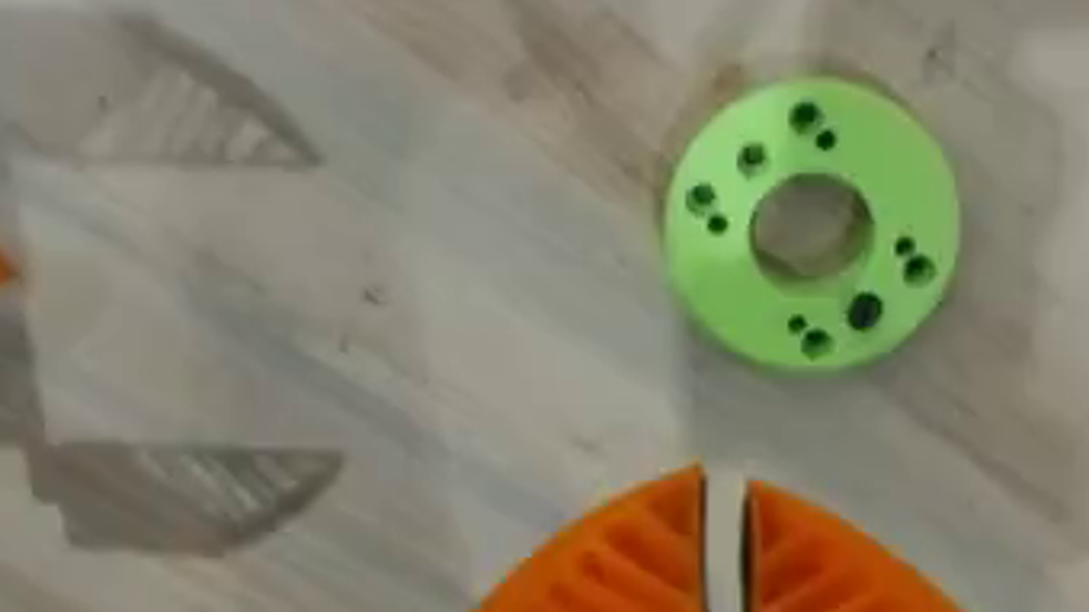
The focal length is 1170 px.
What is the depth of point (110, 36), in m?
0.351
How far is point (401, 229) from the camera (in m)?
0.372
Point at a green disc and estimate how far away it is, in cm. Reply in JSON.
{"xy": [824, 126], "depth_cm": 33.6}
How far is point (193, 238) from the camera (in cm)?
37.5
